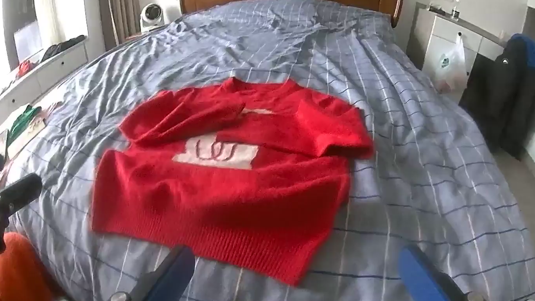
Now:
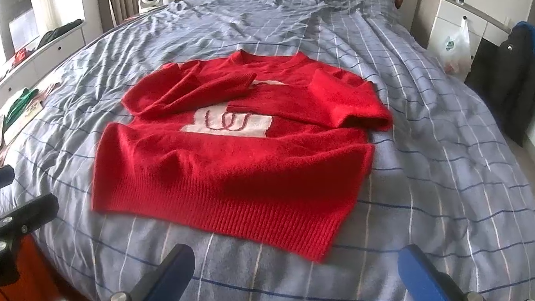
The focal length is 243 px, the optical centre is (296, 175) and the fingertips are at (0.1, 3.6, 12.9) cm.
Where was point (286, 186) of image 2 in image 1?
[264, 215]
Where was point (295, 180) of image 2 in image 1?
[272, 210]
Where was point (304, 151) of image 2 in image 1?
[284, 182]
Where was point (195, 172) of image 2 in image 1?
[183, 201]
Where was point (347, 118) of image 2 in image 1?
[328, 147]
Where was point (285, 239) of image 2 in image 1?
[264, 264]
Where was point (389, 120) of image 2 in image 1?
[371, 148]
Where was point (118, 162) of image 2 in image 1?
[115, 188]
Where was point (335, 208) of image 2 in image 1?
[310, 236]
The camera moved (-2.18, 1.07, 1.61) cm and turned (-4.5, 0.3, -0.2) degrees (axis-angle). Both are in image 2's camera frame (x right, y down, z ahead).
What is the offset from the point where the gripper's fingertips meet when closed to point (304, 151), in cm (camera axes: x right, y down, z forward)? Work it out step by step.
Match in image 1: (284, 182)
Lens distortion: small
Without the rotation = (284, 182) rotated by (4.5, -0.3, 0.2) degrees = (283, 163)
Disparity in x = 283 - 304 = -21 px
Pixels from centre = 283 - 296 = -13 px
Depth = (focal length · move right - pixels from centre · move ahead) / disparity = (243 · (-2.18) - (-13) · 1.61) / (-21) = (-529.74 - (-20.93)) / (-21) = -508.81 / (-21) = 24.2 cm
Right of the camera = (x - centre x) · depth / focal length = (304 - 296) · 24.2 / 243 = 0.8 cm
Down from the camera = (y - centre y) · depth / focal length = (151 - 175) · 24.2 / 243 = -2.4 cm
Offset = (right, down, depth) - fingertips = (0.8, -2.4, 24.2) - (0.1, 3.6, 12.9) = (0.7, -6.0, 11.3) cm
If I closed now, would that point be between the fingertips? no
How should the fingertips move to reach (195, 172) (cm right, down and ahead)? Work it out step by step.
Match in image 1: (183, 201)
Lens distortion: too large to triangulate
Estimated depth ≈ 21.5 cm
Right of the camera ≈ -9.5 cm
Down from the camera ≈ -0.4 cm
Offset = (right, down, depth) - fingertips = (-9.5, -0.4, 21.5) - (0.1, 3.6, 12.9) = (-9.6, -4.0, 8.6) cm
If I closed now, would that point be between the fingertips? no
